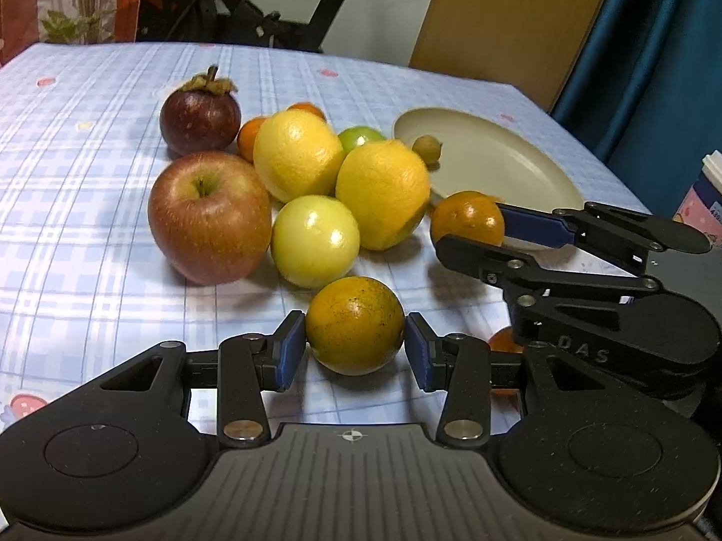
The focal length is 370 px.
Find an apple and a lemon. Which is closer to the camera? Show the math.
Apple: pixel (208, 201), depth ≈ 14.8 cm
Lemon: pixel (383, 181), depth ≈ 19.5 cm
Depths: 14.8 < 19.5
Closer to the camera: apple
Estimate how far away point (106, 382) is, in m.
0.066
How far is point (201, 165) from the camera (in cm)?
15.7
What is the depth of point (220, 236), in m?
0.146
